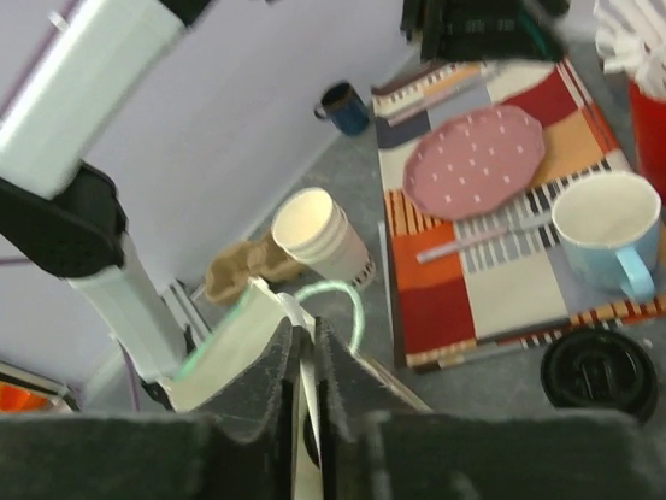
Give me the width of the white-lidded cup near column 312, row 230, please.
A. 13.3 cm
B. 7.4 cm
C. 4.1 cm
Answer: B. 7.4 cm
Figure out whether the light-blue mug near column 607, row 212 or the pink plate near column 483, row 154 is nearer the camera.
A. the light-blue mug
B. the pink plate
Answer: A. the light-blue mug
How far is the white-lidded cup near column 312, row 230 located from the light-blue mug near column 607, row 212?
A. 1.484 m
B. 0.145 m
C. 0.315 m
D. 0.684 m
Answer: C. 0.315 m
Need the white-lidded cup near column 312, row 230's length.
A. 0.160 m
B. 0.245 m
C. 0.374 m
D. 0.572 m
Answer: A. 0.160 m
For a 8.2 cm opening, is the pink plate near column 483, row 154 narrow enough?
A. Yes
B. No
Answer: B. No
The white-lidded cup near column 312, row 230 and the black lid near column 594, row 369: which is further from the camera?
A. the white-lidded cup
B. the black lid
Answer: A. the white-lidded cup
